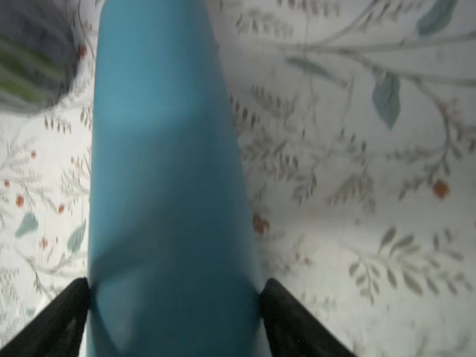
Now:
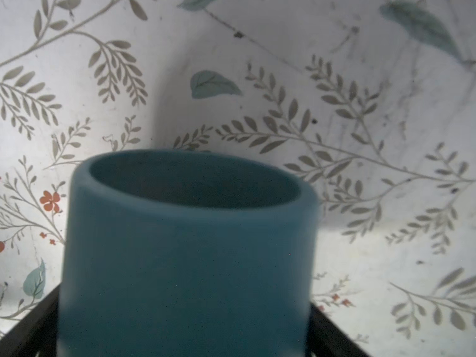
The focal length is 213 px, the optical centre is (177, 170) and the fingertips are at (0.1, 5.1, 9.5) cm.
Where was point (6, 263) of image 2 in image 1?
[61, 223]
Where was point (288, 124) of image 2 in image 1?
[243, 122]
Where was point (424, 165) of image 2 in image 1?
[335, 144]
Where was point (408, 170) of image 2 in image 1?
[326, 148]
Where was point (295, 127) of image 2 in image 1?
[247, 123]
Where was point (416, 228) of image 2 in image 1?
[345, 192]
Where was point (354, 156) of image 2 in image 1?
[288, 140]
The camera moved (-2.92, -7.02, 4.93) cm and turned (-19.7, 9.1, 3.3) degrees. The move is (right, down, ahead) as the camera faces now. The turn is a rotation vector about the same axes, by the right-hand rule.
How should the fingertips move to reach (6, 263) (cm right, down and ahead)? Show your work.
Same point in image 1: (61, 223)
Lens distortion: small
Corrected for the turn = (61, 223) rotated by (19.7, -9.1, -3.3) degrees = (19, 158)
Shift in y = 158 - 263 = -105 px
Pixels from centre = 158 - 170 = -12 px
Depth = (focal length × move down - pixels from centre × move ahead) / shift = (213 × (-7.02) - (-12) × 4.93) / (-105) = (-1495.26 - (-59.16)) / (-105) = -1436.1 / (-105) = 13.7 cm
Right of the camera ≈ -11.0 cm
Down from the camera ≈ 5.6 cm
Offset = (right, down, depth) - fingertips = (-11.0, 5.6, 13.7) - (0.1, 5.1, 9.5) = (-11.1, 0.5, 4.2) cm
Between the fingers? no
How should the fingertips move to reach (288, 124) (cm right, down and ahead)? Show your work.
Same point in image 1: (243, 122)
Lens distortion: small
Corrected for the turn = (243, 122) rotated by (19.7, -9.1, -3.3) degrees = (209, 35)
Shift in y = 35 - 124 = -89 px
Pixels from centre = 35 - 170 = -135 px
Depth = (focal length × move down - pixels from centre × move ahead) / shift = (213 × (-7.02) - (-135) × 4.93) / (-89) = (-1495.26 - (-665.55)) / (-89) = -829.71 / (-89) = 9.3 cm
Right of the camera = (x - centre x) × depth / focal length = (288 - 177) × 9.3 / 213 = 4.8 cm
Down from the camera = (y - centre y) × depth / focal length = (124 - 170) × 9.3 / 213 = -2.0 cm
Offset = (right, down, depth) - fingertips = (4.8, -2.0, 9.3) - (0.1, 5.1, 9.5) = (4.7, -7.1, -0.2) cm
Between the fingers? no
